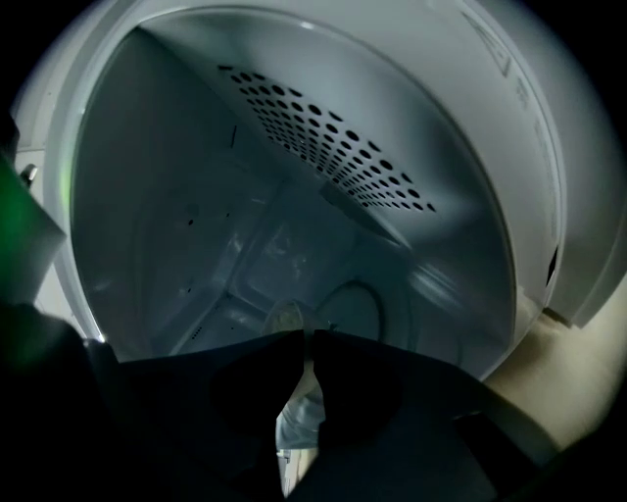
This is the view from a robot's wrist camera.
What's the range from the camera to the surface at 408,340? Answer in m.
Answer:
The depth is 0.101 meters.
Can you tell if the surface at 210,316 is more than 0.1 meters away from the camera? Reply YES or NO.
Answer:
YES
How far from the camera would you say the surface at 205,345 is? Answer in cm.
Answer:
It's roughly 20.8 centimeters from the lens.
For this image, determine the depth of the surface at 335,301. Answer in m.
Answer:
Somewhere near 0.232 meters.
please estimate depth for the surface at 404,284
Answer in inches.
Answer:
5.3 inches or so.
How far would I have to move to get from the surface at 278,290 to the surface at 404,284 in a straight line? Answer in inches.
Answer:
Around 9.4 inches.
